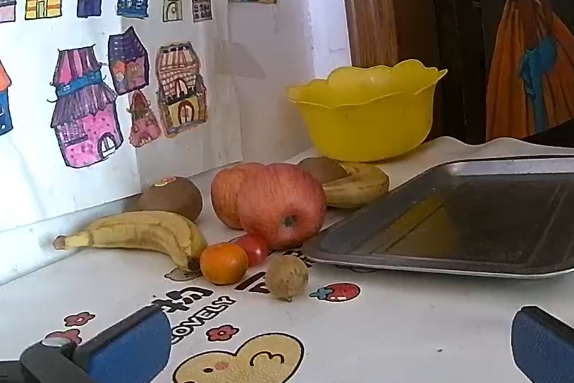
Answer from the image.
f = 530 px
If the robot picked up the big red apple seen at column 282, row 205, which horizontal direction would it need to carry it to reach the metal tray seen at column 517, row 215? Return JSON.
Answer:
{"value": "right"}
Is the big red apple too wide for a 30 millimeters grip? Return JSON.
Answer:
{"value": true}
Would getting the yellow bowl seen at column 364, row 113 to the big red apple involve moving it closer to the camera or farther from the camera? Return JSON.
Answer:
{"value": "closer"}
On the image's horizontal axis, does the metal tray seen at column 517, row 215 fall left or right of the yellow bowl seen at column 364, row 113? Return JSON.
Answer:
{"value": "right"}
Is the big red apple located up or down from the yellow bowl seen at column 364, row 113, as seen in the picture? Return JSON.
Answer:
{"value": "down"}
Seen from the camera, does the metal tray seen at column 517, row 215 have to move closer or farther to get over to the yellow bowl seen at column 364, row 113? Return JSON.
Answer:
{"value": "farther"}
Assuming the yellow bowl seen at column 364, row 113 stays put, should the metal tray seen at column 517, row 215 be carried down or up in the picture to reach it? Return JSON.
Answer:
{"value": "up"}
